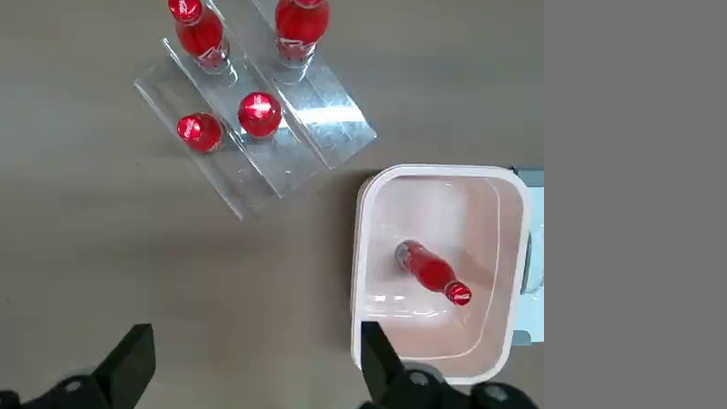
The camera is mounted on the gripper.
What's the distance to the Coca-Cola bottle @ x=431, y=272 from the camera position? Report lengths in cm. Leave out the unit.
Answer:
51.2
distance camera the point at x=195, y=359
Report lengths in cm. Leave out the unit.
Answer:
66.8
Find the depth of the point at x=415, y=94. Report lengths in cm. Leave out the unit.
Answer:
57.8
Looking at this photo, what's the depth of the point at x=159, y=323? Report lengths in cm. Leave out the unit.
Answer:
65.5
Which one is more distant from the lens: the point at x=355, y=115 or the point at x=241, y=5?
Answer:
point at x=241, y=5
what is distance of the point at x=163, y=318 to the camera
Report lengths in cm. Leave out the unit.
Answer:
65.3
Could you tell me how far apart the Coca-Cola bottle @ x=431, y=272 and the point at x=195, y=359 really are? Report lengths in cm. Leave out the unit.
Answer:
45.7
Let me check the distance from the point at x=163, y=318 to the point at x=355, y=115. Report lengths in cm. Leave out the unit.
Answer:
49.3
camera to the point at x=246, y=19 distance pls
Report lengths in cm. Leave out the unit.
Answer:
55.8
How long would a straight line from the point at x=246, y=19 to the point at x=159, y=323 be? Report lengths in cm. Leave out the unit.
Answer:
55.2
